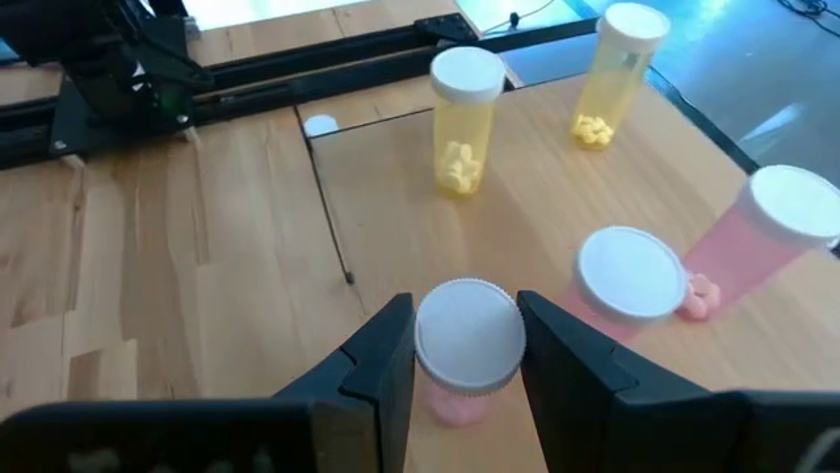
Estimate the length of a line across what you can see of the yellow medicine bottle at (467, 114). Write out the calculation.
True size ≈ 6.3 cm
Edges: (467, 47), (467, 195)
Size in pixels = 195 - 47 = 148 px
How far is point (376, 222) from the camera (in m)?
0.188
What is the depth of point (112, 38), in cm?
35.4
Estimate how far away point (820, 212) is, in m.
0.118
